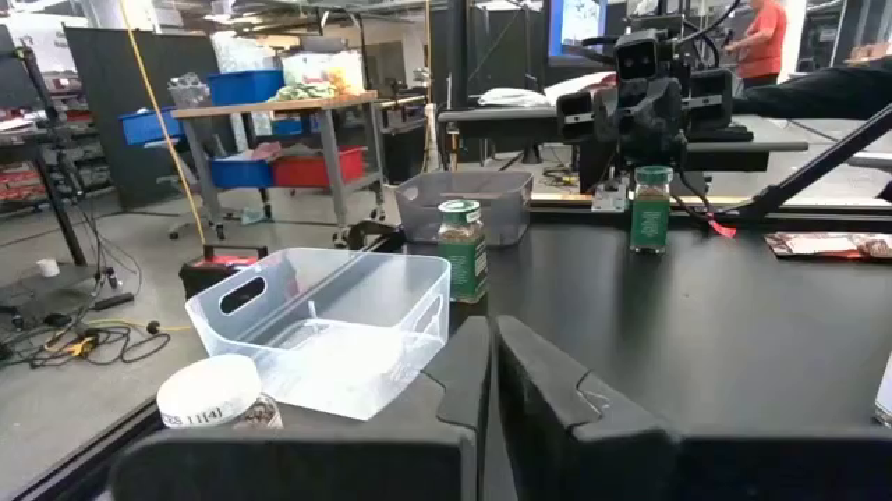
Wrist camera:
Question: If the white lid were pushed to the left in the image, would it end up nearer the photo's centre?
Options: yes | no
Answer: no

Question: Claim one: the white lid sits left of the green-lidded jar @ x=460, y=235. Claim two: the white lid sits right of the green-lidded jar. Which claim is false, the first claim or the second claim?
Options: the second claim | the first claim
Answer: the second claim

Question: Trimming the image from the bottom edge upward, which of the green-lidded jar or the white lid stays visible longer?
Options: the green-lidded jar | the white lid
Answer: the green-lidded jar

